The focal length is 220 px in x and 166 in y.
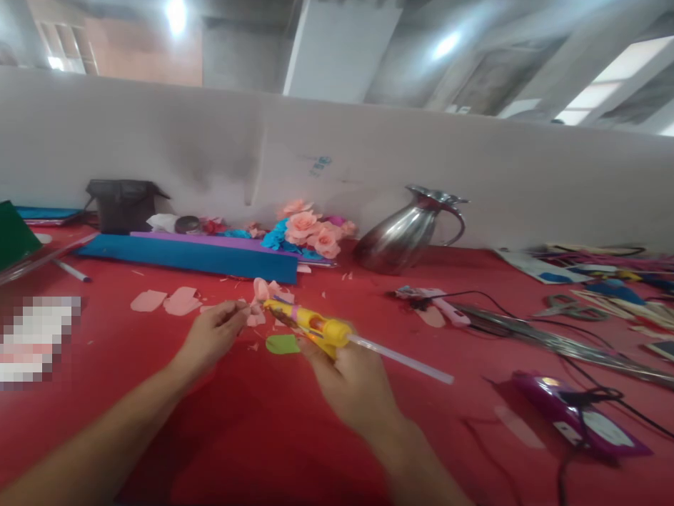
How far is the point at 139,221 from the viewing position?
429mm

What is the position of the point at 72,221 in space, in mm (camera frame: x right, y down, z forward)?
(-673, -115, 386)

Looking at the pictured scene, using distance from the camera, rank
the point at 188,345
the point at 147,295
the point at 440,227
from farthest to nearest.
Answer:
the point at 440,227 > the point at 147,295 > the point at 188,345

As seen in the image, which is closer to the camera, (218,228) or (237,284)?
(237,284)

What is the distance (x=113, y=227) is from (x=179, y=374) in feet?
1.665

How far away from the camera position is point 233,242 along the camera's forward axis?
0.518 m

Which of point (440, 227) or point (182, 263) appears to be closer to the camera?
point (182, 263)

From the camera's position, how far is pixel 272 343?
342 mm

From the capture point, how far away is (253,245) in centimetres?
53.4

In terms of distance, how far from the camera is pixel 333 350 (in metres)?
0.245

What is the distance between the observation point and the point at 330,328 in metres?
0.221

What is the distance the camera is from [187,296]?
1.152ft

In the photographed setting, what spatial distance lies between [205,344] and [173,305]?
176 mm

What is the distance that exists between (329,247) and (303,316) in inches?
11.90

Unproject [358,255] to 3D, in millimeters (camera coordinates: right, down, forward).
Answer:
(51, 8, 668)

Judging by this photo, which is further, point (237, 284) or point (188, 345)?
point (237, 284)

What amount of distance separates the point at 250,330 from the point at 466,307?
48.2 cm

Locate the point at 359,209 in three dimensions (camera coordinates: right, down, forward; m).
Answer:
(0.055, -0.155, 0.688)

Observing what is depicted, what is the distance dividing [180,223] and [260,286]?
40.1cm

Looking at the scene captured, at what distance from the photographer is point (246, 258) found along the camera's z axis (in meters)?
0.454

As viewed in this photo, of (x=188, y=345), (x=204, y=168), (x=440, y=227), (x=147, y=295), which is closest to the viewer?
(x=188, y=345)

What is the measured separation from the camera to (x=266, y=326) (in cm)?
36.6

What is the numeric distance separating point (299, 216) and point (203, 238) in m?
0.250
